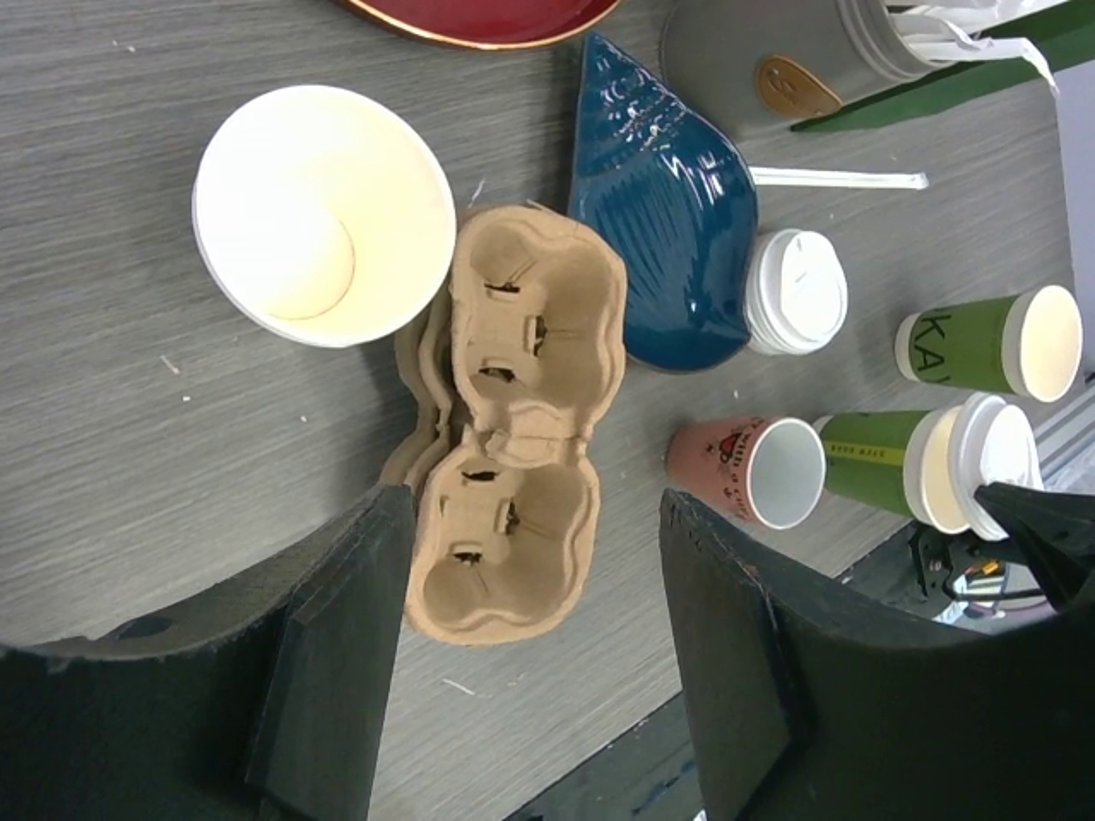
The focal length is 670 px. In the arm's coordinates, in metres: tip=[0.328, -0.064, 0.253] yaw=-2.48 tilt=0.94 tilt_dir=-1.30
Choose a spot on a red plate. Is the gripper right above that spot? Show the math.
Red plate: pixel (473, 24)
Spot straight below the gripper: (329, 434)
Offset right in the image ~ 0.077 m
Offset up in the image ~ 0.229 m
Image right, in the arm's axes = (cos(yaw), sin(yaw)) = (cos(-2.48), sin(-2.48)) = (-0.789, -0.614)
Image up, in the arm's axes = (-sin(yaw), cos(yaw)) = (0.614, -0.789)
Move = offset right * image right + offset up * image up = 0.077 * (-0.789, -0.614) + 0.229 * (0.614, -0.789) = (0.080, -0.228) m
Goal = tip + move = (0.328, -0.064) + (0.080, -0.228) = (0.408, -0.292) m
Distance to move = sqrt(0.080**2 + (-0.228)**2) = 0.242 m
Lined up (within 0.02 m)? 0.242 >= 0.02, so no
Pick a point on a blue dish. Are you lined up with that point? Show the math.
Blue dish: pixel (662, 187)
Spot straight below the gripper: (329, 434)
Offset right in the image ~ 0.204 m
Offset up in the image ~ 0.154 m
Image right, in the arm's axes = (cos(yaw), sin(yaw)) = (cos(-2.48), sin(-2.48)) = (-0.789, -0.614)
Image up, in the arm's axes = (-sin(yaw), cos(yaw)) = (0.614, -0.789)
Move = offset right * image right + offset up * image up = 0.204 * (-0.789, -0.614) + 0.154 * (0.614, -0.789) = (-0.066, -0.247) m
Goal = tip + move = (0.328, -0.064) + (-0.066, -0.247) = (0.262, -0.311) m
Distance to move = sqrt((-0.066)**2 + (-0.247)**2) = 0.256 m
Lined up (within 0.02 m)? 0.256 >= 0.02, so no
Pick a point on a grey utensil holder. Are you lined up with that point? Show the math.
Grey utensil holder: pixel (762, 67)
Spot straight below the gripper: (329, 434)
Offset right in the image ~ 0.228 m
Offset up in the image ~ 0.212 m
Image right, in the arm's axes = (cos(yaw), sin(yaw)) = (cos(-2.48), sin(-2.48)) = (-0.789, -0.614)
Image up, in the arm's axes = (-sin(yaw), cos(yaw)) = (0.614, -0.789)
Move = offset right * image right + offset up * image up = 0.228 * (-0.789, -0.614) + 0.212 * (0.614, -0.789) = (-0.050, -0.307) m
Goal = tip + move = (0.328, -0.064) + (-0.050, -0.307) = (0.278, -0.371) m
Distance to move = sqrt((-0.050)**2 + (-0.307)**2) = 0.311 m
Lined up (within 0.02 m)? 0.311 >= 0.02, so no
